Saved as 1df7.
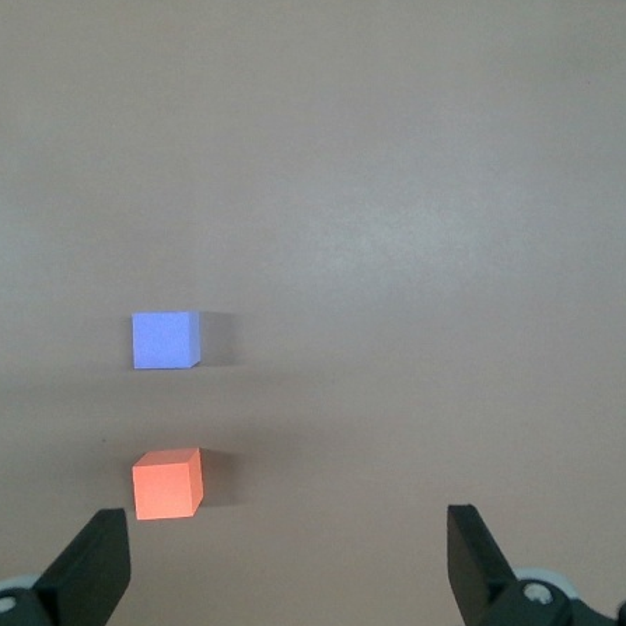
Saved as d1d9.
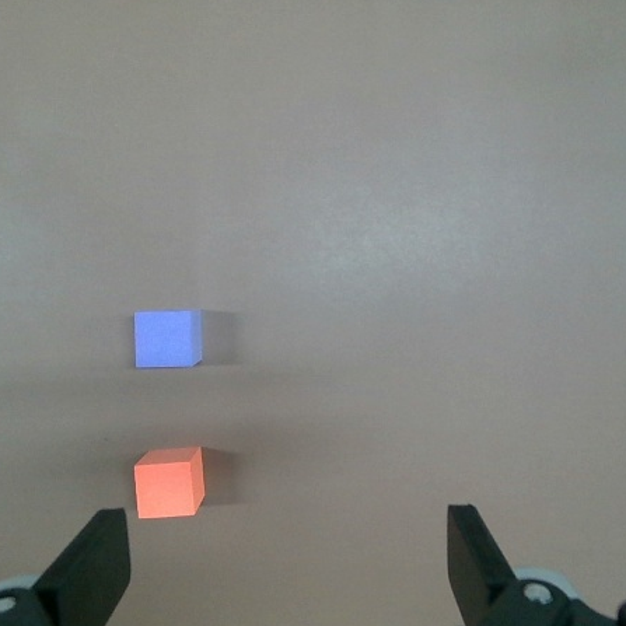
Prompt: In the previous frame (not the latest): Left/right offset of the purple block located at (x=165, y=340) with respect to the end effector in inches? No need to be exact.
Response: left: 6 inches

